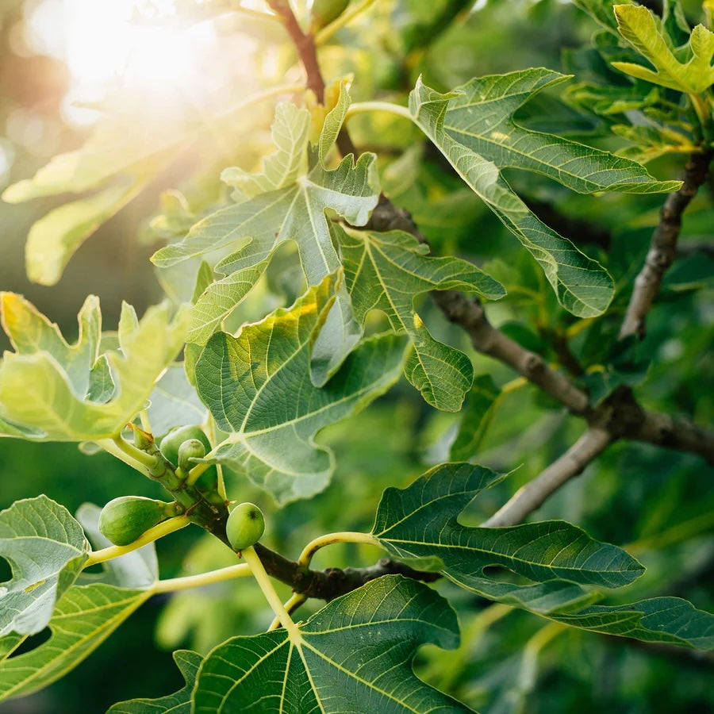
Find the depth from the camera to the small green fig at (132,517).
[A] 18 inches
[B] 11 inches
A

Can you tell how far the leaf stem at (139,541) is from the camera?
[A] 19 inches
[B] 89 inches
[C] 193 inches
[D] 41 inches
A

